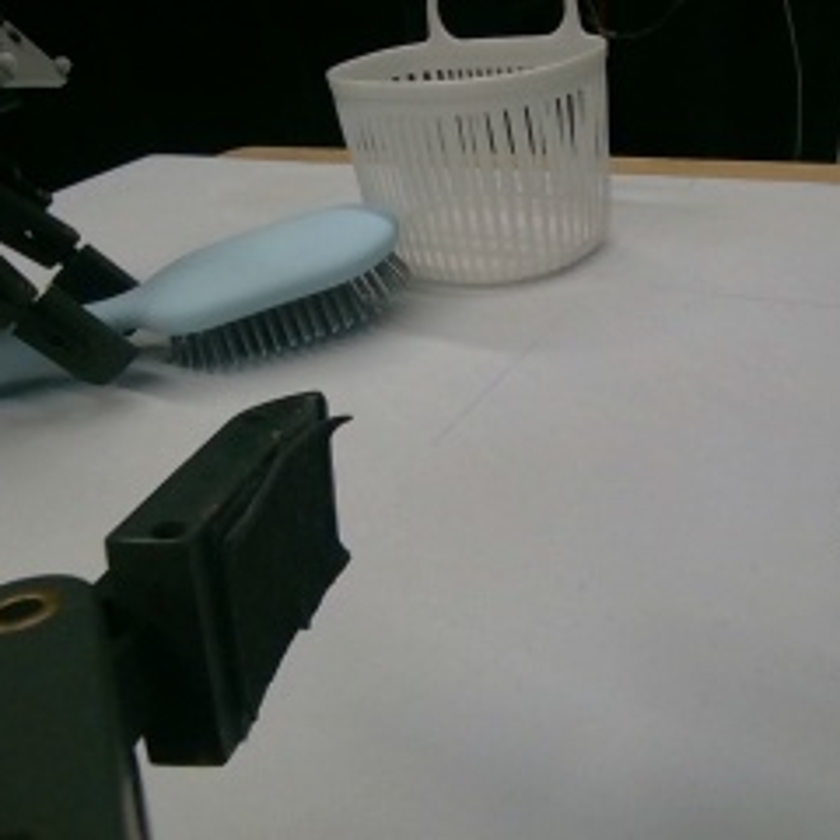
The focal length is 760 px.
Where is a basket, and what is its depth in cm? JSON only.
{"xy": [470, 113], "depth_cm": 30.9}
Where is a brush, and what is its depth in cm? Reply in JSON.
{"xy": [292, 285], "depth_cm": 31.1}
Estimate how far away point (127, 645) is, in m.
0.07
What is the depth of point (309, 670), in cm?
18.7
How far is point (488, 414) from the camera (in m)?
0.27
